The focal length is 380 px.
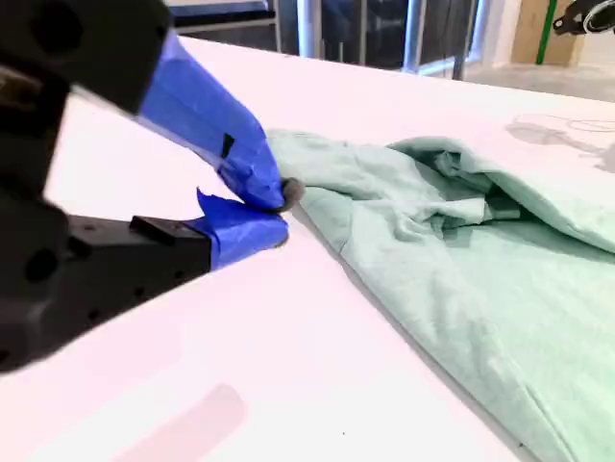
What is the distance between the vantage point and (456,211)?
231 mm
